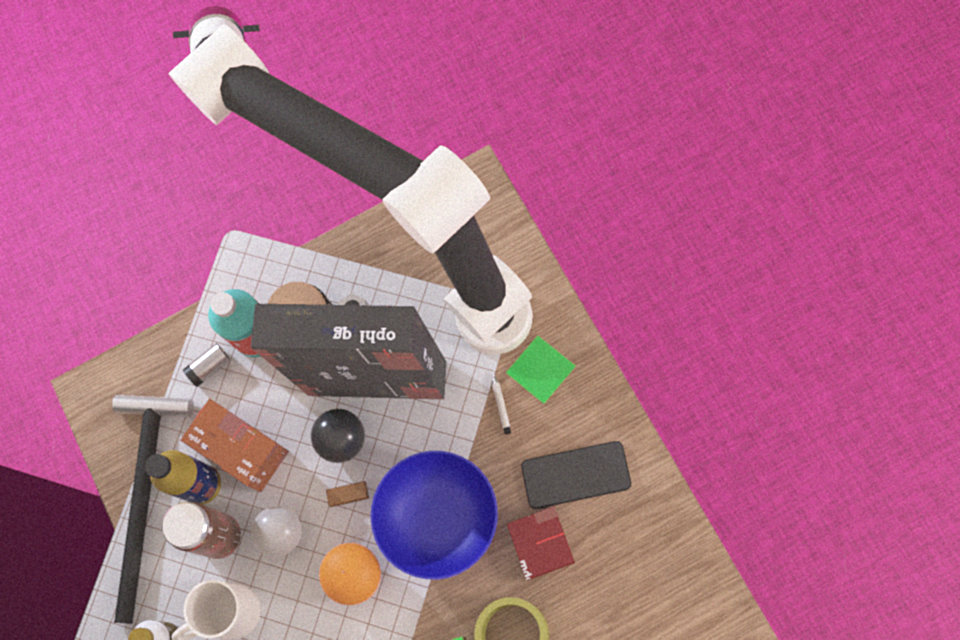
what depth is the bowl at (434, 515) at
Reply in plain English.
From the viewpoint of this photo, the bowl at (434, 515) is 1.72 meters away.
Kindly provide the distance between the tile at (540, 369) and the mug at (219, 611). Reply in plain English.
Taking depth into account, the tile at (540, 369) and the mug at (219, 611) are 0.55 meters apart.
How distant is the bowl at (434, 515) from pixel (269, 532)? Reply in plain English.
The segment joining pixel (269, 532) and the bowl at (434, 515) has a length of 0.22 meters.
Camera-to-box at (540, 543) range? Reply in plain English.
From the viewpoint of this photo, the box at (540, 543) is 1.67 meters away.
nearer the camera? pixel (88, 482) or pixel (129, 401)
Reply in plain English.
Looking at pixel (88, 482) and pixel (129, 401), what sits nearer the lens is pixel (129, 401).
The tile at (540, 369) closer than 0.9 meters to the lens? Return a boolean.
false
